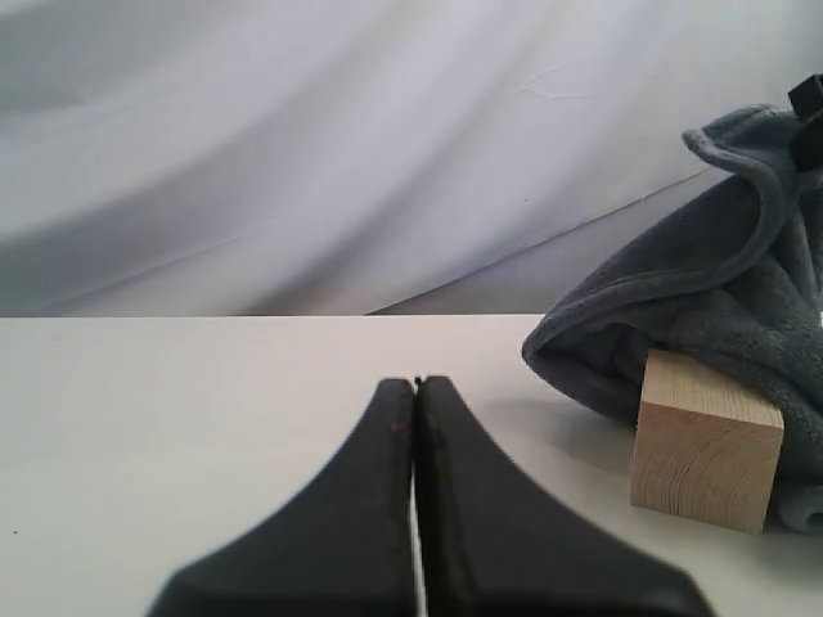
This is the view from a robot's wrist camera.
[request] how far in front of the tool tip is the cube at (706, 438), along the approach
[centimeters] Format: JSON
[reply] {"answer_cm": 13.1}
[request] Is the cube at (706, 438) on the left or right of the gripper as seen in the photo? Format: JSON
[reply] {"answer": "right"}
